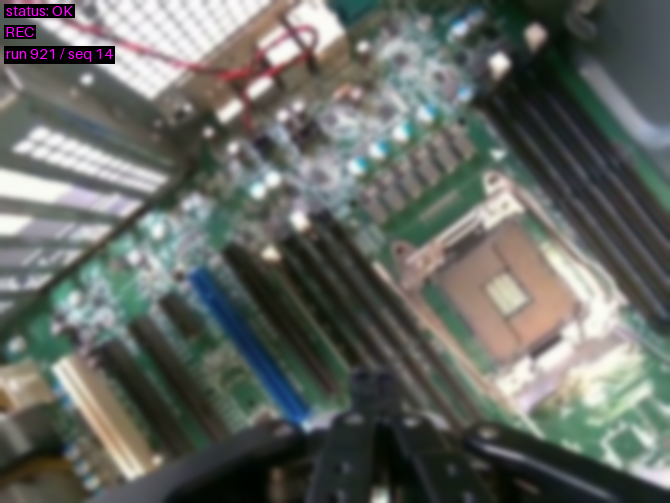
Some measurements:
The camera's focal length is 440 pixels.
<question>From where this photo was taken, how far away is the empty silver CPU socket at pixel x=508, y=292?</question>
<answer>209 mm</answer>
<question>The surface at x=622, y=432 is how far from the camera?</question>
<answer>202 mm</answer>
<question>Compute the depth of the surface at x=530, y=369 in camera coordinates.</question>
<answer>203 mm</answer>
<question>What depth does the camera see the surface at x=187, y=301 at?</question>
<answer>227 mm</answer>
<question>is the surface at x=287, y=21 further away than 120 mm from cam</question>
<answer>Yes</answer>
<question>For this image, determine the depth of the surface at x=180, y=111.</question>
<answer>201 mm</answer>
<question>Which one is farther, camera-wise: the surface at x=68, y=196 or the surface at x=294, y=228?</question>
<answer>The surface at x=294, y=228</answer>
